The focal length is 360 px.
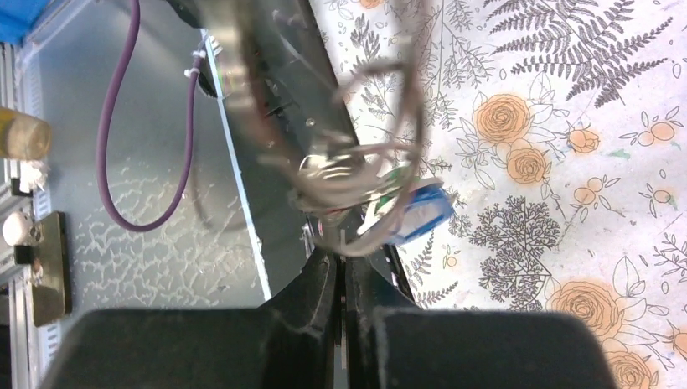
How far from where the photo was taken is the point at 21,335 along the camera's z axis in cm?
51.2

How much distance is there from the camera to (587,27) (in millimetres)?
263

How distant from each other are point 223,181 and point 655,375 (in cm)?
38.3

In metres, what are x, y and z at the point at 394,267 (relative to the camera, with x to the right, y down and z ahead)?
(0.042, 0.060, 0.298)

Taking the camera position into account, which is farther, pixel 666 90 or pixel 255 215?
pixel 255 215

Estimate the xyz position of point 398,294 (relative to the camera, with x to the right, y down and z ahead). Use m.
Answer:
(0.013, 0.024, 0.087)

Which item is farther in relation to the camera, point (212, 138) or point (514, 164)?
point (212, 138)

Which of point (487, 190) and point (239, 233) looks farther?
point (239, 233)

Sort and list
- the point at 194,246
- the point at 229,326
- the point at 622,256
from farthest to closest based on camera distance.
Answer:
the point at 194,246
the point at 622,256
the point at 229,326

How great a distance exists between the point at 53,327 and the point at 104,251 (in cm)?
14.2

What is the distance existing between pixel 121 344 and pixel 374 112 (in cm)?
31.0

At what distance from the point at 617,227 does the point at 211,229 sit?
1.165ft

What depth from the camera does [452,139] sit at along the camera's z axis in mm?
293

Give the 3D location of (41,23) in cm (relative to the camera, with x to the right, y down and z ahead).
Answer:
(-52.3, -29.5, 62.6)

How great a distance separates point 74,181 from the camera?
51.3cm

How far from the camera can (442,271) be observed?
281mm

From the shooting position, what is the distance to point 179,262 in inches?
15.69

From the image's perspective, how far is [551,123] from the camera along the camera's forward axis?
26.4 centimetres

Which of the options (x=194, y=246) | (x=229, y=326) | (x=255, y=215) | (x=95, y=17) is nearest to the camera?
(x=229, y=326)

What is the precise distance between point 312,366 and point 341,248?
7.4 cm

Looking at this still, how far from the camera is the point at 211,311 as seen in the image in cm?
3.5

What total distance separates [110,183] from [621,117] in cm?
55.0

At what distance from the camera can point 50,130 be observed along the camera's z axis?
0.561m
